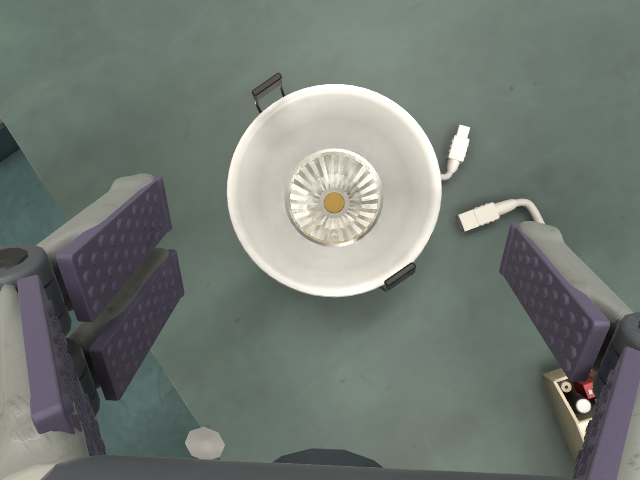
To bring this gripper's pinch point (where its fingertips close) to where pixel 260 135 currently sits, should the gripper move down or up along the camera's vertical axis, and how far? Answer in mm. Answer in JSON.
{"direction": "up", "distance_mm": 47}

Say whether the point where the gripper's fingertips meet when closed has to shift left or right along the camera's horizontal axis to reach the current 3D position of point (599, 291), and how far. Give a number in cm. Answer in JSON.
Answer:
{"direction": "right", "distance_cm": 5.9}

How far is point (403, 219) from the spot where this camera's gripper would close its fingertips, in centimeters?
5.9

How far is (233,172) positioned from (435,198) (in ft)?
0.269

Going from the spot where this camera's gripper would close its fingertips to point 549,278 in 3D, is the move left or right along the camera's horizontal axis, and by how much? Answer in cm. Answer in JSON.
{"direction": "right", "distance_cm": 5.3}

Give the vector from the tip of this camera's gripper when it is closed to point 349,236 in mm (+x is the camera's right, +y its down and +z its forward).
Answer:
(9, -5, 65)

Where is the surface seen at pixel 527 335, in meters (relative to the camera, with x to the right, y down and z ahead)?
(0.117, 0.054, 0.240)

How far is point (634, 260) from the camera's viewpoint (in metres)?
0.239

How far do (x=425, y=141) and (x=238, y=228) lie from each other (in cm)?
8.3

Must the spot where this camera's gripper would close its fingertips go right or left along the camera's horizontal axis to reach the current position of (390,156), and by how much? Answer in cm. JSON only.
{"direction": "right", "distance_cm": 2.6}

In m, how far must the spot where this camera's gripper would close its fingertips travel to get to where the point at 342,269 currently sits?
0.049

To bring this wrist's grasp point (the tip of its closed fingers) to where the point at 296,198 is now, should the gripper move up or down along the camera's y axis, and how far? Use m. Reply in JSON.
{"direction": "up", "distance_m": 0.023}

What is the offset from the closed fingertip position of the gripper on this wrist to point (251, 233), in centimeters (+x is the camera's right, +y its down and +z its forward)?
(-3.3, -0.6, 4.2)

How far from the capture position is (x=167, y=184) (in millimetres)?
254

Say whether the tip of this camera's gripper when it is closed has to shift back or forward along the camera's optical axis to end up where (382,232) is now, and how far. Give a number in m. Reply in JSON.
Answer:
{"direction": "forward", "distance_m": 0.055}

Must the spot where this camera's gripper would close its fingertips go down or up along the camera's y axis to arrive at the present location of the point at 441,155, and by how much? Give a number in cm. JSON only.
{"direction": "up", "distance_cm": 5.3}

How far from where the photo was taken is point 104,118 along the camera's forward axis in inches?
10.16

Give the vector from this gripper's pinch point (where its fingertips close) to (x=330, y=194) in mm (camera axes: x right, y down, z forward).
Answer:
(0, -26, 77)

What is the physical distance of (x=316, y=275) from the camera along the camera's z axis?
6.93 inches

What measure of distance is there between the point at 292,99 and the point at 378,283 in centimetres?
8.2
